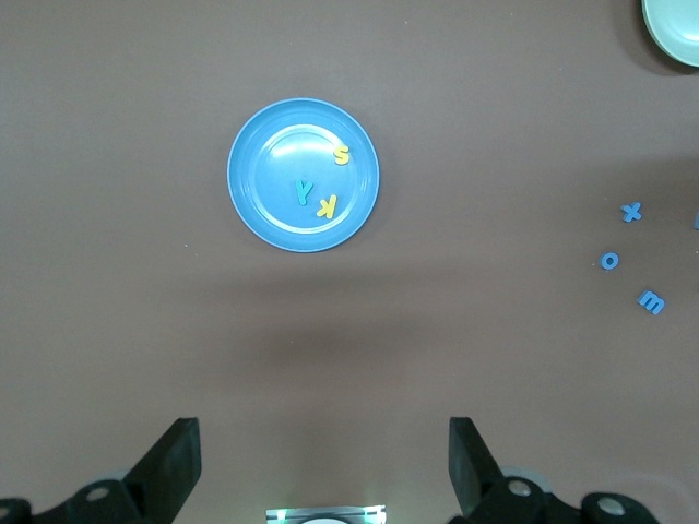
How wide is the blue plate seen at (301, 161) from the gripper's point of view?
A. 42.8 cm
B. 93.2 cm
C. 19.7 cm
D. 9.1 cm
C
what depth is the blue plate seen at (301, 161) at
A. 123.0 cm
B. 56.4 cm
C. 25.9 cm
B
